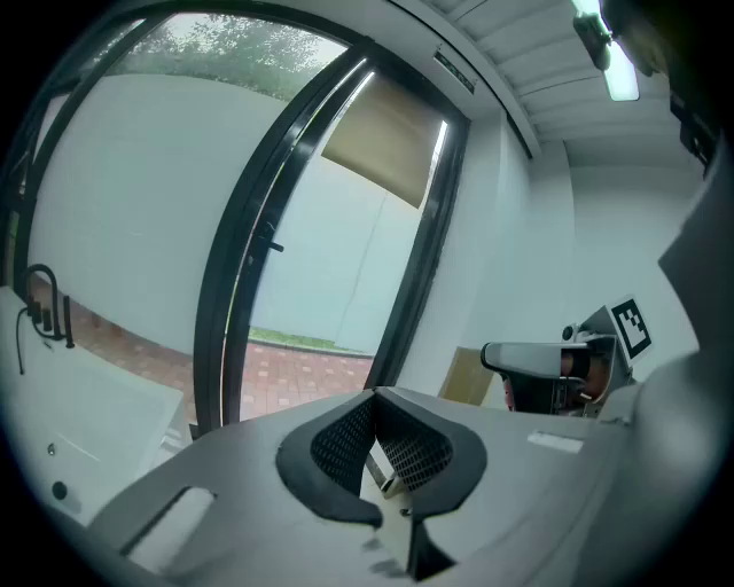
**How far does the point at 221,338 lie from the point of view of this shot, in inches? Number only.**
19.6

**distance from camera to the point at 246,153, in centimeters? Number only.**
43.4

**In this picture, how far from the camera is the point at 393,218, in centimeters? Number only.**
80.2

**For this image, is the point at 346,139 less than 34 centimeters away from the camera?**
No

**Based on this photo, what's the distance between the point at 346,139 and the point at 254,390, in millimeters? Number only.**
1795

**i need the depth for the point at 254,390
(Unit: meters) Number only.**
1.157

